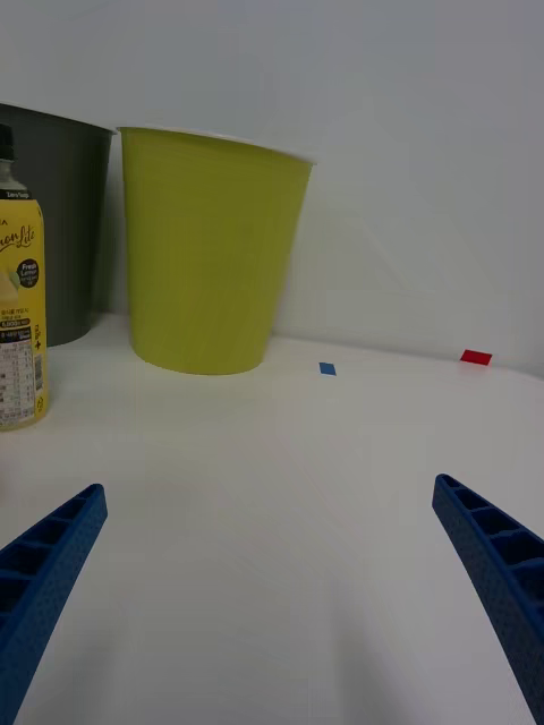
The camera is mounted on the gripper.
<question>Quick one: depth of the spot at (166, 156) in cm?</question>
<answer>38.3 centimeters.</answer>
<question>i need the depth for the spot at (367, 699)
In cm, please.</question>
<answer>18.8 centimeters.</answer>
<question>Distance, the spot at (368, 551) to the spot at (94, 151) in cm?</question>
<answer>43.0 centimeters.</answer>
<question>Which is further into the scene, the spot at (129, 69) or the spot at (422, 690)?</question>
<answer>The spot at (129, 69).</answer>
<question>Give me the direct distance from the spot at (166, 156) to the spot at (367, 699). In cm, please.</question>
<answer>40.0 centimeters.</answer>
